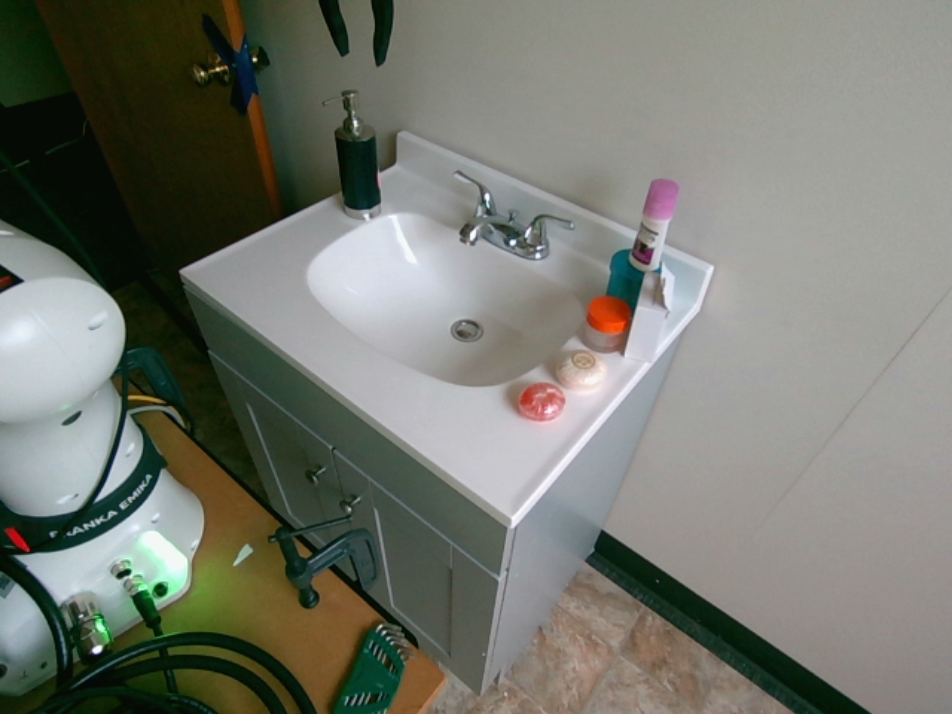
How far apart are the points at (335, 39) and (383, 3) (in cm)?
10.9
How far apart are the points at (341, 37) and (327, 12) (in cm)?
3.9
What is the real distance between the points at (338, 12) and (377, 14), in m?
0.078
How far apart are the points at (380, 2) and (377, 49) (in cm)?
6.5
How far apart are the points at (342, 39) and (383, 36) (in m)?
0.084
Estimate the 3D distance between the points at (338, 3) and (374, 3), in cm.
7.6
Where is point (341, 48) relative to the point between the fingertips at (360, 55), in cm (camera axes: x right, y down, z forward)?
-3.0, -1.3, 0.4
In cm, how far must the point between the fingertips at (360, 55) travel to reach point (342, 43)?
3.4
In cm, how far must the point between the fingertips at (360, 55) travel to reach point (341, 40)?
3.5
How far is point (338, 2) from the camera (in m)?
0.838
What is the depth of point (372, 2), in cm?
79.7
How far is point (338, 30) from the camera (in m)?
0.860
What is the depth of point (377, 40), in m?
0.835
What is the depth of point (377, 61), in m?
0.858
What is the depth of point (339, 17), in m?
0.852
